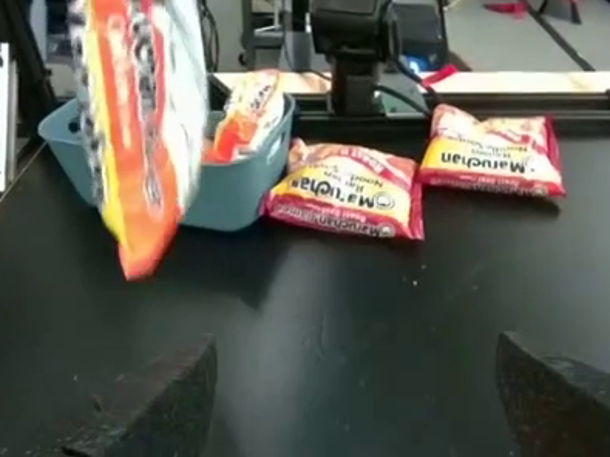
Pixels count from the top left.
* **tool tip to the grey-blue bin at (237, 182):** 312 millimetres
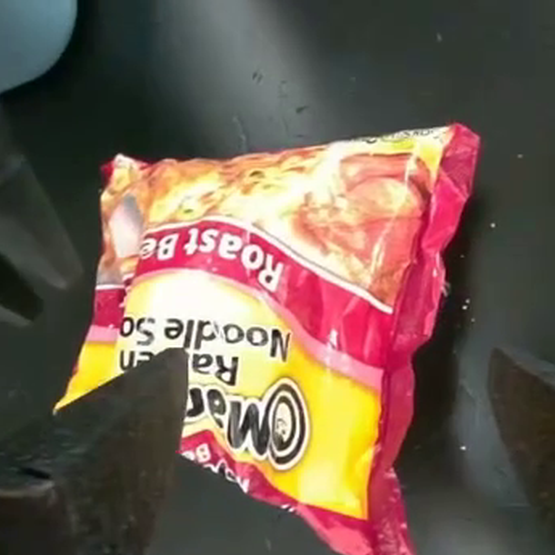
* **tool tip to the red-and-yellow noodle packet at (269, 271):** 44 millimetres
